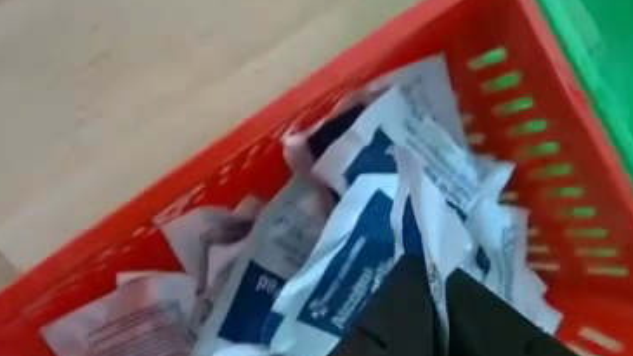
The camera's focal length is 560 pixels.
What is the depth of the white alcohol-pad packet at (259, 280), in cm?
12.5
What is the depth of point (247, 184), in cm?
14.7
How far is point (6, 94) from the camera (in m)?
0.140
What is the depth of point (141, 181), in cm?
15.2
